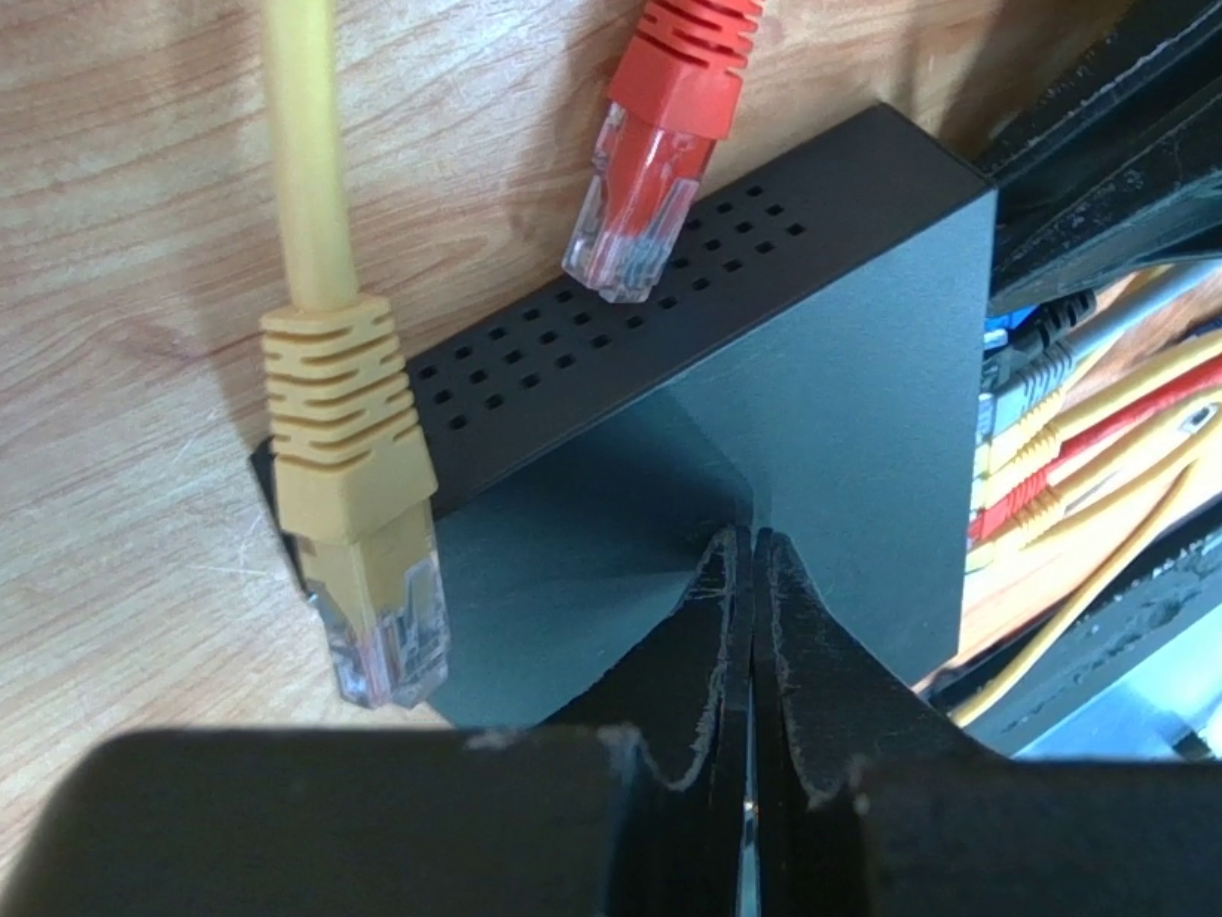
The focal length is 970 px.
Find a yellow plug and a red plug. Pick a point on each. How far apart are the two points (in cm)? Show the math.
Yellow plug: at (363, 558), depth ≈ 10.0 cm
Red plug: at (653, 201), depth ≈ 11.5 cm
Offset across the image ≈ 5.0 cm
Depth offset = 11.5 - 10.0 = 1.5 cm
Distance = √(offset across the image² + depth offset²) = √(5.0² + 1.5²) = 5.2 cm
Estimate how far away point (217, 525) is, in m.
0.125
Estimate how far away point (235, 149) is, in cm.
9.6
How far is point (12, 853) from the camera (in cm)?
14.3
